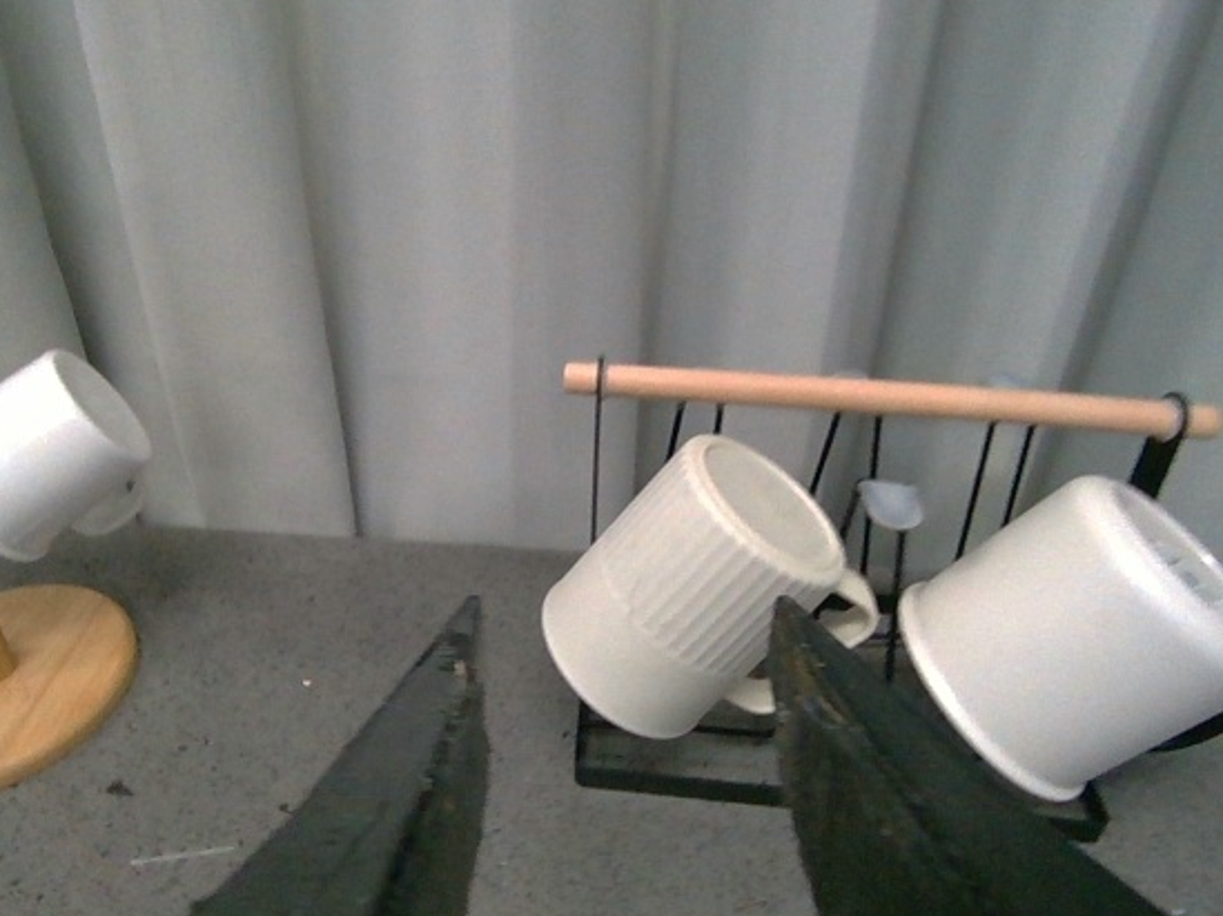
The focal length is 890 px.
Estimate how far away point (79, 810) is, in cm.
38.3
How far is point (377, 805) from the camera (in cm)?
6.8
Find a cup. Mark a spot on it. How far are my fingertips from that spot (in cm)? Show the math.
Where the fingertips would meet: at (608, 620), depth ≈ 10.0 cm
Cup: at (658, 620), depth ≈ 31.9 cm
Forward = object depth − fingertip depth = 31.9 − 10.0 = 21.9 cm
Right of the fingertips ≈ 3.5 cm
Down from the fingertips ≈ 4.9 cm
Total distance = √(forward² + right² + down²) = √(21.9² + 3.5² + 4.9²) = 22.7 cm
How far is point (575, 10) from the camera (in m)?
0.375
